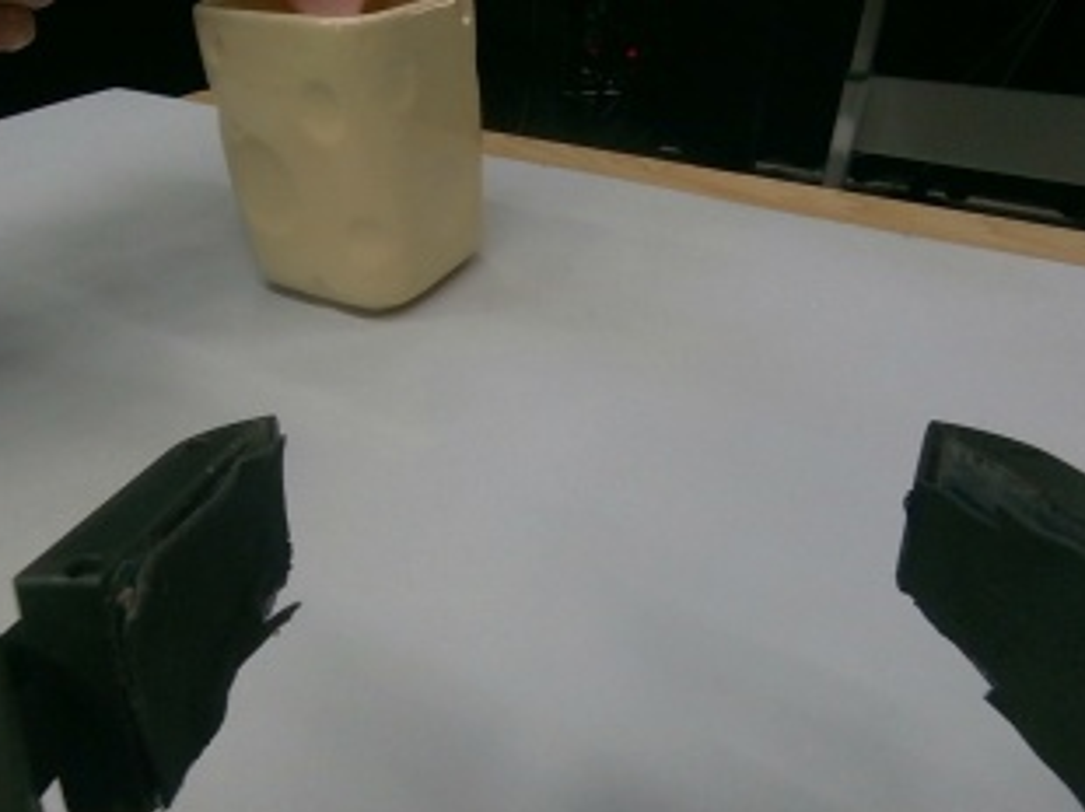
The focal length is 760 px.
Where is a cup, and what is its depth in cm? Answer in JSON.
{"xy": [344, 92], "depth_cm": 25.1}
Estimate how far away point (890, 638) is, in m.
0.182
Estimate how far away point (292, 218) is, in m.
0.291
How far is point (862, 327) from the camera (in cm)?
29.5
